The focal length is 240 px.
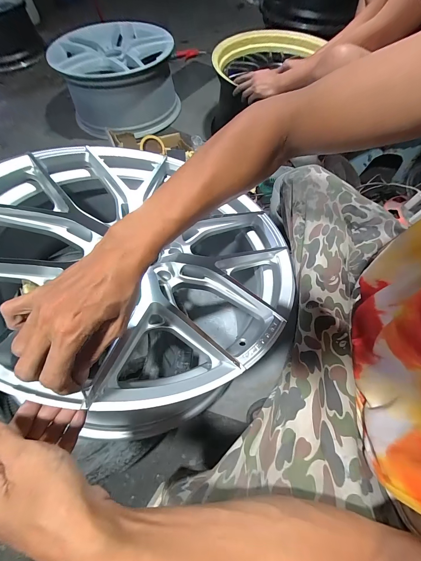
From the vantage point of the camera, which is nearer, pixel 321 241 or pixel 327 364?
pixel 327 364

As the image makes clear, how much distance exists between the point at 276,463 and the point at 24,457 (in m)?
0.238

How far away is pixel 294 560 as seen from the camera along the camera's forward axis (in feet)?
0.605

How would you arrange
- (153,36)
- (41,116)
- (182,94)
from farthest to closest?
1. (182,94)
2. (41,116)
3. (153,36)

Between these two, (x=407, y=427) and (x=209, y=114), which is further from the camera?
(x=209, y=114)

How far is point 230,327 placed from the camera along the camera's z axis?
0.701 m

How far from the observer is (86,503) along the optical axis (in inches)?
6.84

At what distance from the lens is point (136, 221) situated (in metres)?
0.241

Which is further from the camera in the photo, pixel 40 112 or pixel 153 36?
pixel 40 112

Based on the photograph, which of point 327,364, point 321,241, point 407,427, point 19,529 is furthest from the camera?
point 321,241

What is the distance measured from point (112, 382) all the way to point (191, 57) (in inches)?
76.64

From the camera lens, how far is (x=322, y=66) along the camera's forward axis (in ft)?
1.832

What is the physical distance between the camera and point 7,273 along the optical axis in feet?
1.151

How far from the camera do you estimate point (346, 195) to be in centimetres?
48.4

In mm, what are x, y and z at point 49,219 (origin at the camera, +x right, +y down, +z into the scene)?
(-290, -110, 437)

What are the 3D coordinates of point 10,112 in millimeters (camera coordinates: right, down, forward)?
(-975, -816, 1179)

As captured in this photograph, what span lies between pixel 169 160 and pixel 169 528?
67.9 centimetres

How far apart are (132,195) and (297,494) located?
611 millimetres

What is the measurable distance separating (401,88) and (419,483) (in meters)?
0.322

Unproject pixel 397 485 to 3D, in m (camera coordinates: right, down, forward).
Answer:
(0.173, 0.189, 0.224)

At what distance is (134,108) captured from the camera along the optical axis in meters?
1.102

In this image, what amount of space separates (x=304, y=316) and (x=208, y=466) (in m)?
0.452

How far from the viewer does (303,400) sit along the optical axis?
11.85 inches
